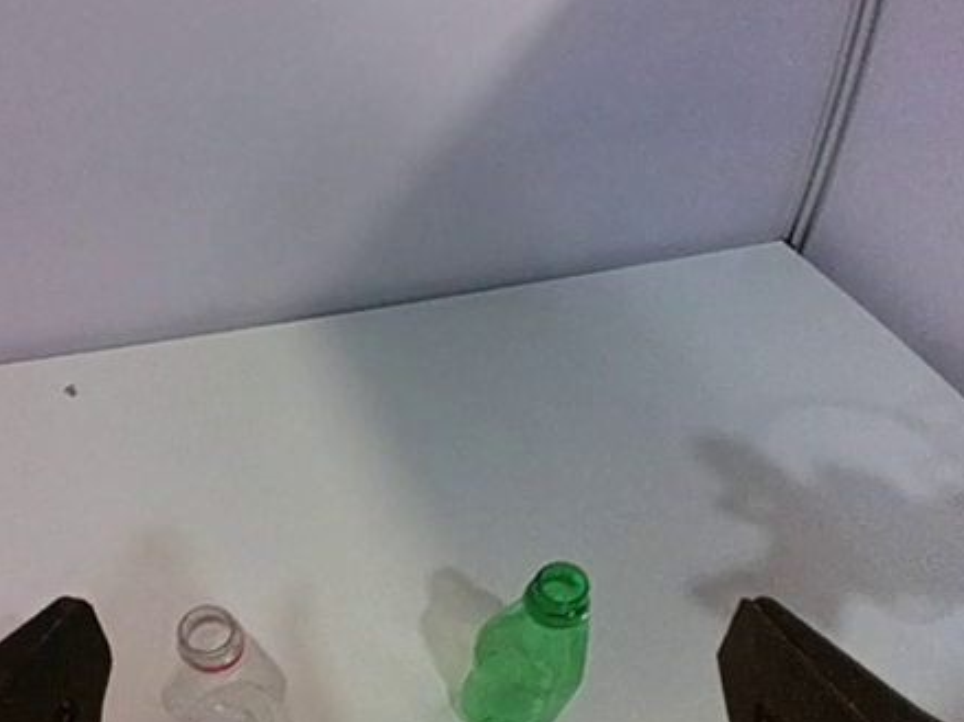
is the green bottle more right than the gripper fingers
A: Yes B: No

A

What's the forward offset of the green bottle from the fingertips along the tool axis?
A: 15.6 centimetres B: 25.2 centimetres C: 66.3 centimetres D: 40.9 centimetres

A

